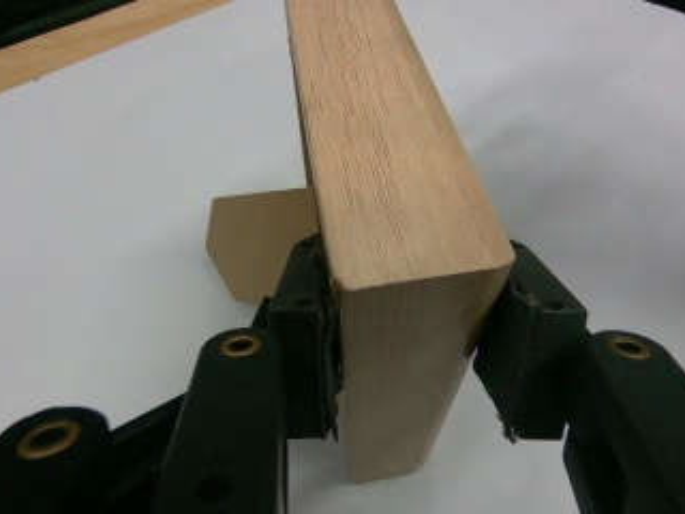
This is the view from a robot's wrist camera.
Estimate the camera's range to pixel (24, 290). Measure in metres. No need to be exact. around 0.21 meters
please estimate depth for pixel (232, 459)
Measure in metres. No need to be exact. around 0.05 meters
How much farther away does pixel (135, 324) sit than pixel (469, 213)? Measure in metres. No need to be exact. around 0.13 meters
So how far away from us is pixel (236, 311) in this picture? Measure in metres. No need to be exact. around 0.20 meters
